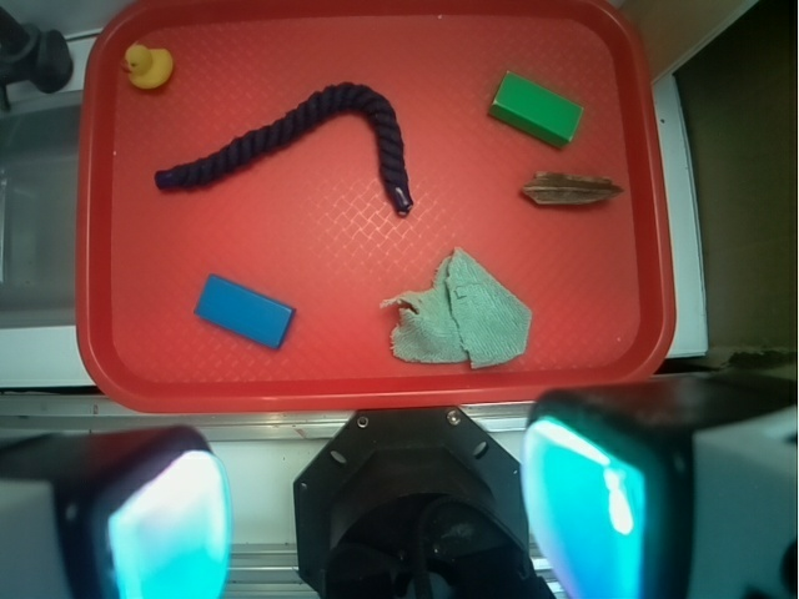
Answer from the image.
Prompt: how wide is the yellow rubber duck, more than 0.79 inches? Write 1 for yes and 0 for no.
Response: 1

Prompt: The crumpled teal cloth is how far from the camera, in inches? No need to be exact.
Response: 11 inches.

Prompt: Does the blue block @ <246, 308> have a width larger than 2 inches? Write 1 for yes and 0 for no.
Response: 0

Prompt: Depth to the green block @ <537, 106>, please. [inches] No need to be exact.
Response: 11 inches.

